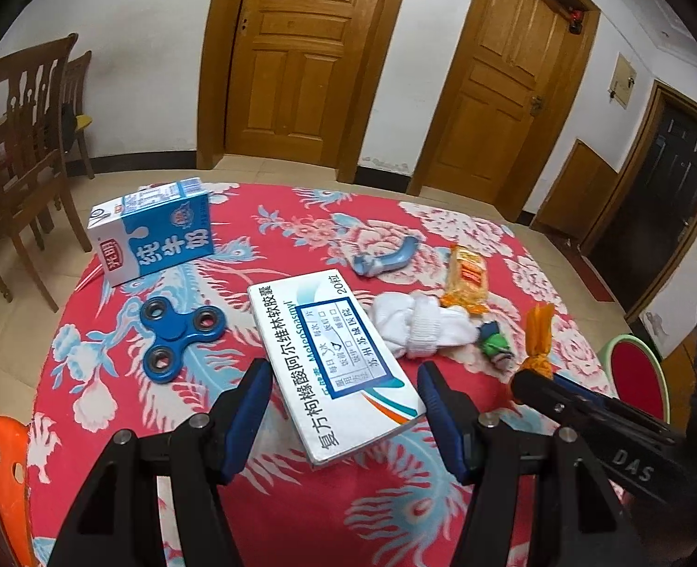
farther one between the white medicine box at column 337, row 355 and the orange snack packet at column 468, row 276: the orange snack packet
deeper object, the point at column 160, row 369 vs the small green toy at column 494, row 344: the small green toy at column 494, row 344
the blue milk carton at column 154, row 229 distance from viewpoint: 0.189 m
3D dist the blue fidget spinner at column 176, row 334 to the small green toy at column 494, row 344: 0.243 m
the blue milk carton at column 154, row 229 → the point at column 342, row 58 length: 1.689 m
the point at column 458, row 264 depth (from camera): 0.280 m
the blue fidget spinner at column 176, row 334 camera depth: 0.167 m
